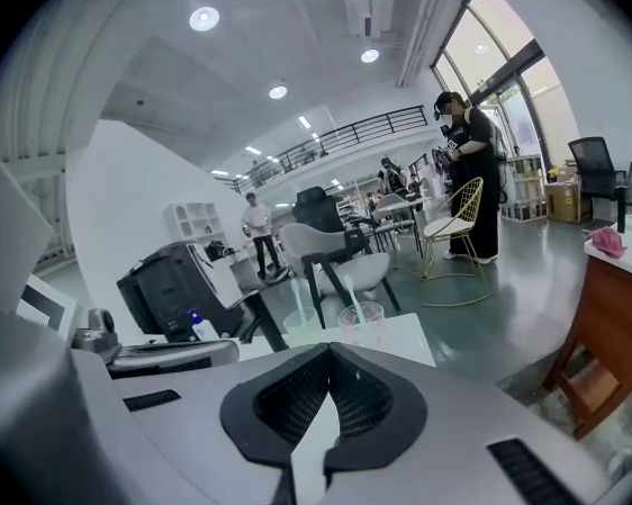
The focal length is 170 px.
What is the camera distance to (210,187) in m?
3.287

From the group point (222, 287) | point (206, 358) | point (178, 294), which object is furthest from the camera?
point (222, 287)

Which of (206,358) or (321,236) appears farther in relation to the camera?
(321,236)

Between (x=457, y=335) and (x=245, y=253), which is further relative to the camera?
(x=245, y=253)

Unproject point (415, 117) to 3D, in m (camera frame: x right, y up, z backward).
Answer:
(3.125, 4.486, -4.217)

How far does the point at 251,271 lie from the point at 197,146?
16.601 feet

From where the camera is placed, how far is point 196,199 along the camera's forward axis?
281.4 cm

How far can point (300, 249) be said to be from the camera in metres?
0.971

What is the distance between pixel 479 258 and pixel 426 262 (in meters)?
0.509

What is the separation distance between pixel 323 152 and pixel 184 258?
17.996 feet

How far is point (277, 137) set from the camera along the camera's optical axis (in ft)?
17.352

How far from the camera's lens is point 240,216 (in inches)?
158.43

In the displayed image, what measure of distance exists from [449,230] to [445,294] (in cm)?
47.8

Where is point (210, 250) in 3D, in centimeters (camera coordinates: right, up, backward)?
(-166.2, 5.1, -249.0)

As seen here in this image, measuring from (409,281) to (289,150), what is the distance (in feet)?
19.554

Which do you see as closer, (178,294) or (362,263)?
(362,263)

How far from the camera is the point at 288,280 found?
9.032 feet

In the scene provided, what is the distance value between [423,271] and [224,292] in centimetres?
199.0

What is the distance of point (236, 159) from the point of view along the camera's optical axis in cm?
555.4

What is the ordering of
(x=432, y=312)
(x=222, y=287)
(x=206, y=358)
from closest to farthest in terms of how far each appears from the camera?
1. (x=206, y=358)
2. (x=432, y=312)
3. (x=222, y=287)

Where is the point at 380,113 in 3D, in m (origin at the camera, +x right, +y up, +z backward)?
(2.021, 4.643, -4.518)

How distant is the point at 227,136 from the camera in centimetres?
483.5

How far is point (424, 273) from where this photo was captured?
1.295m
